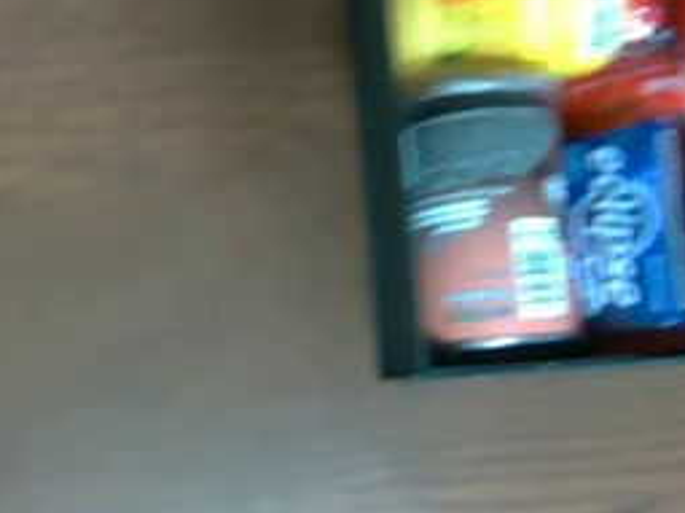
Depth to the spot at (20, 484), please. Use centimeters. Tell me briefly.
37.4 cm or so.
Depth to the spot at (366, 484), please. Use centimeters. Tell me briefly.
39.0 cm or so.
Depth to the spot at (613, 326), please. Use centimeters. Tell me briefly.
35.3 cm or so.
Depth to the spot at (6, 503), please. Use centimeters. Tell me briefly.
37.3 cm or so.
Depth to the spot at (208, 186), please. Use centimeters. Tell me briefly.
40.3 cm or so.
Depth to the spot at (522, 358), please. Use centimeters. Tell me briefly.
34.6 cm or so.
